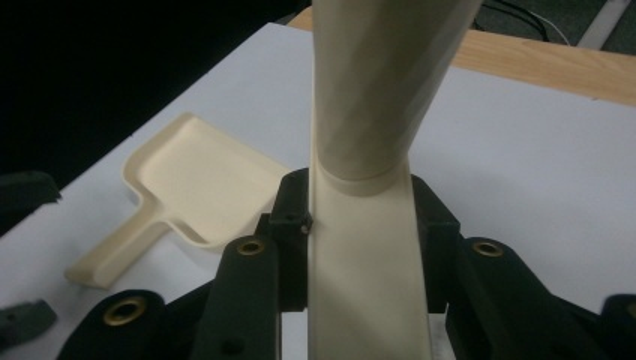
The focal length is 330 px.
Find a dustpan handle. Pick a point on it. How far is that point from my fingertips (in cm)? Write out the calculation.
Where the fingertips would meet: at (343, 198), depth ≈ 11.2 cm
Dustpan handle: at (98, 269), depth ≈ 26.0 cm
Ahead = object depth - fingertip depth = 26.0 - 11.2 = 14.8 cm
Right of the fingertips ≈ -18.5 cm
Down from the fingertips ≈ 6.6 cm
Total distance = √(ahead² + right² + down²) = √(14.8² + (-18.5)² + 6.6²) = 24.6 cm
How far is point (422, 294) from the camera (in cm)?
7.3
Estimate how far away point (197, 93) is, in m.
0.411
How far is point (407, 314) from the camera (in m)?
0.071
